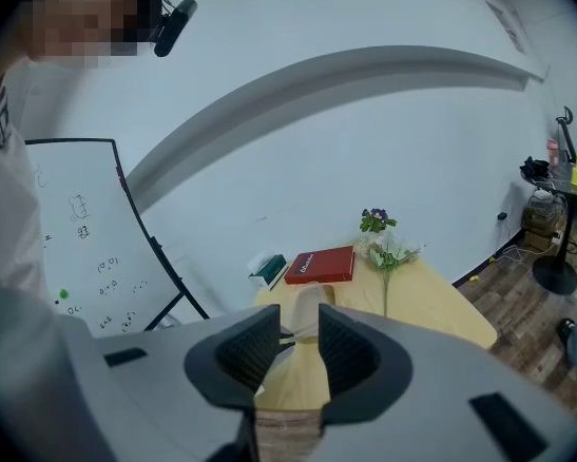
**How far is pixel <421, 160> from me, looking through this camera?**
57.5 centimetres.

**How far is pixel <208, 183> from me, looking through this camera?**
69.2 centimetres.

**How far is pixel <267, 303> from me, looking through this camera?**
53.4 centimetres.

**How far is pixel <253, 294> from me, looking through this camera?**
86.4 centimetres.

